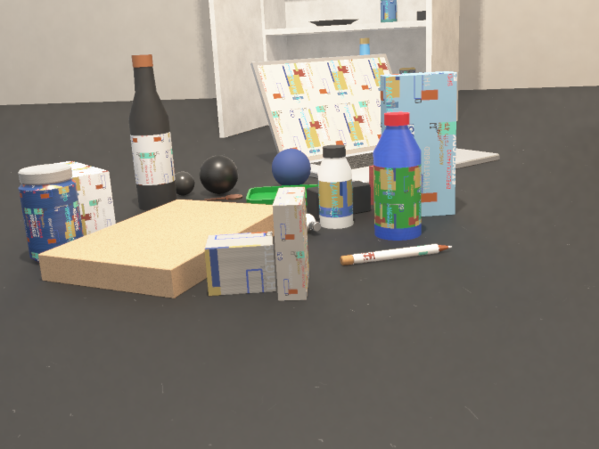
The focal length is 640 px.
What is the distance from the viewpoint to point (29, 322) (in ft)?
1.933

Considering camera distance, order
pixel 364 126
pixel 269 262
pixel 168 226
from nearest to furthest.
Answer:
1. pixel 269 262
2. pixel 168 226
3. pixel 364 126

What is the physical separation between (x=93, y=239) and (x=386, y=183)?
0.347m

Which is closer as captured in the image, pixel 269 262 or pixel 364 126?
pixel 269 262

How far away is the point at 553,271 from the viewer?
25.63 inches

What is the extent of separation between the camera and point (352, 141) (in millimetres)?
1346

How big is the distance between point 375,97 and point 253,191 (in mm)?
485

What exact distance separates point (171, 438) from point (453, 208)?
57.7cm

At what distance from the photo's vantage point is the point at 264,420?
16.38 inches

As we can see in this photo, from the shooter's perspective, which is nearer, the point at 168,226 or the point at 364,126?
the point at 168,226

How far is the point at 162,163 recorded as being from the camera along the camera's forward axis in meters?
0.976

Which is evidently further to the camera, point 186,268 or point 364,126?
point 364,126

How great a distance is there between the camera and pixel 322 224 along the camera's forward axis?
2.794 ft

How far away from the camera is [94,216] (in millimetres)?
856

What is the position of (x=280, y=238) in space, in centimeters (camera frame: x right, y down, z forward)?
(-1.8, 1.3, 59.3)

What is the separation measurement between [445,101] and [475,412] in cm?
51.4

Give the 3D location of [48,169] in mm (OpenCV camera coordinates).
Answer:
(-287, -63, 738)

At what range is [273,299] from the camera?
61.4 cm

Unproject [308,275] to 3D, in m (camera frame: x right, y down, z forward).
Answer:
(0.010, 0.053, 0.671)

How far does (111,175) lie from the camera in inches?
50.91

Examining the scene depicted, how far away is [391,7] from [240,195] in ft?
3.974

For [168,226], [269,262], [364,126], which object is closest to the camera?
[269,262]

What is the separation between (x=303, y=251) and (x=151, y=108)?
0.468 m
